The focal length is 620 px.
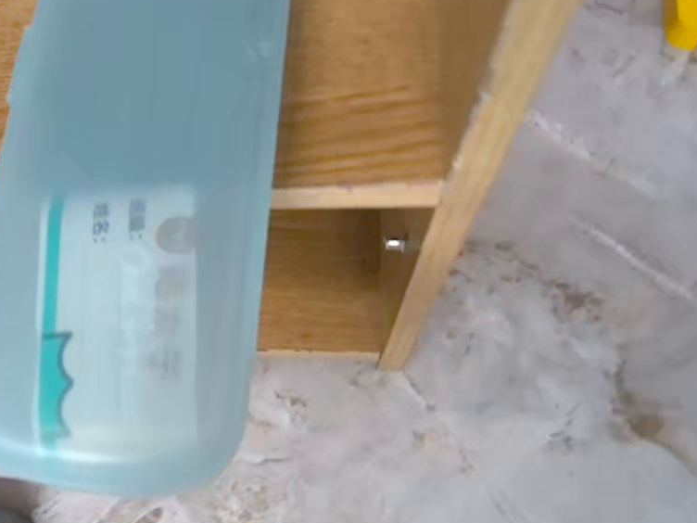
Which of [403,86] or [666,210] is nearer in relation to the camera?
[403,86]

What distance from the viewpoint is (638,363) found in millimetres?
341

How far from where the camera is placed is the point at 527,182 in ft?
1.238

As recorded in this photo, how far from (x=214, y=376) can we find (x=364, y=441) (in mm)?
192

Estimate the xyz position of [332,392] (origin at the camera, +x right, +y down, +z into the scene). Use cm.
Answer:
(-1.1, 6.3, 32.4)

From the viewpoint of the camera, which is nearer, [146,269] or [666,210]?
[146,269]

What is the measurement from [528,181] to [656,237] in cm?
6.3

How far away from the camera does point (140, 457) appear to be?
0.129 meters

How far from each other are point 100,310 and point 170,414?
29mm

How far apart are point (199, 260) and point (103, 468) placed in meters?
0.050

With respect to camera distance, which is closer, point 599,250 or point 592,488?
point 592,488

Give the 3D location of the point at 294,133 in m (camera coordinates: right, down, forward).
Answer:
(-0.017, -0.033, 0.183)

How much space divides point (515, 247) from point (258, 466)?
0.559 feet

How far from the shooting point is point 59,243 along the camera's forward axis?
0.145 meters

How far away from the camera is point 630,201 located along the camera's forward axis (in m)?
0.375

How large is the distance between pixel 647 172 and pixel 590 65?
68 mm

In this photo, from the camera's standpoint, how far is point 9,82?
0.612 feet

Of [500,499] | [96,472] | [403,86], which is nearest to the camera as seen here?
[96,472]

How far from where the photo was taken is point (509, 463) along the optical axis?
317 mm

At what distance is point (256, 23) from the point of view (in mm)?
174

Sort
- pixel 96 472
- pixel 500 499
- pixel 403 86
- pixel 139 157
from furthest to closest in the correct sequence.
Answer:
pixel 500 499 > pixel 403 86 > pixel 139 157 > pixel 96 472

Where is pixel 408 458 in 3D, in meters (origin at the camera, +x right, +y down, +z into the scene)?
(0.026, 0.089, 0.315)

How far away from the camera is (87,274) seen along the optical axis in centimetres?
14.2
